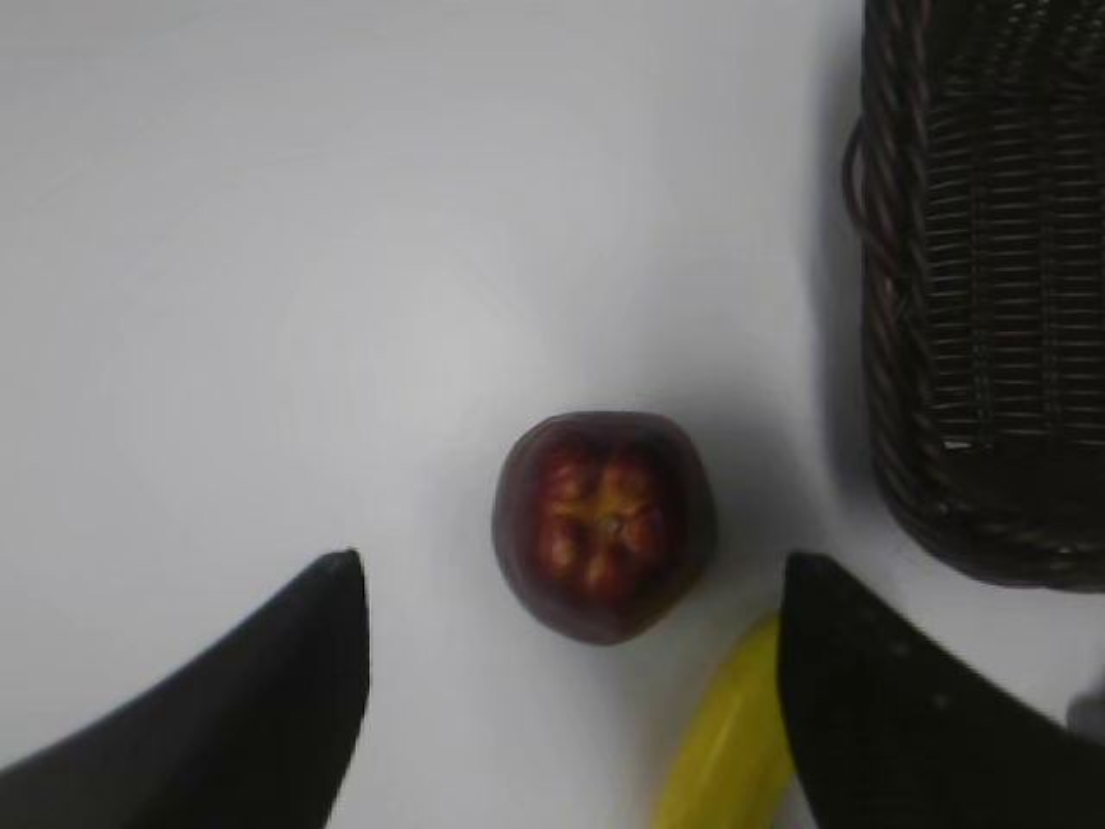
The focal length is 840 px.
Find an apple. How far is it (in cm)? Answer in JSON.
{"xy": [605, 525], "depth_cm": 22.9}
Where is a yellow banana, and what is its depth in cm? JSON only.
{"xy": [731, 769], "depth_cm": 25.6}
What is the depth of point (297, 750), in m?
0.093
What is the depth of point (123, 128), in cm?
30.9
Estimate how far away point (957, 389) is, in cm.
29.3
